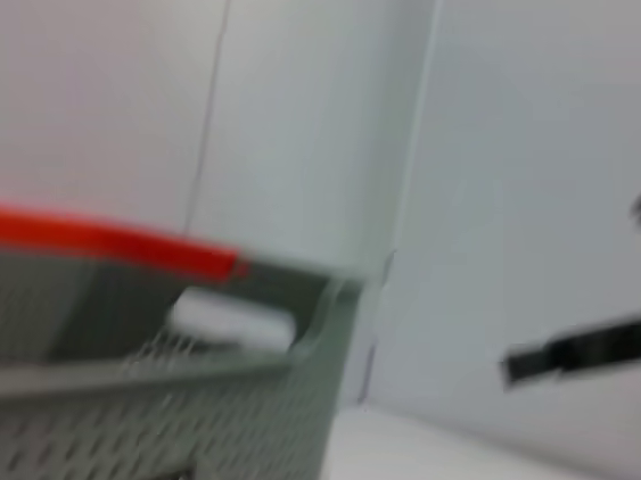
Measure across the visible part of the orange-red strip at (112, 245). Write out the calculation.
Actual span ≈ 2.5 cm
Endpoints: (110, 258), (116, 225)
Span in the image = √((116 − 110)² + (258 − 225)²) = 34 px
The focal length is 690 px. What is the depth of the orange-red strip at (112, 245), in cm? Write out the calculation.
Distance = focal length × actual span ÷ span in the image = 690 × 2.5 ÷ 34 = 50.7 cm
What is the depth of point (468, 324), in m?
0.902
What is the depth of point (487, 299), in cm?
89.2
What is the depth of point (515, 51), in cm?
88.9
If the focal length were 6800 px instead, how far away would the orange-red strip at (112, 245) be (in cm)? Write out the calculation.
Distance = focal length × actual span ÷ span in the image = 6800 × 2.5 ÷ 34 = 500.0 cm
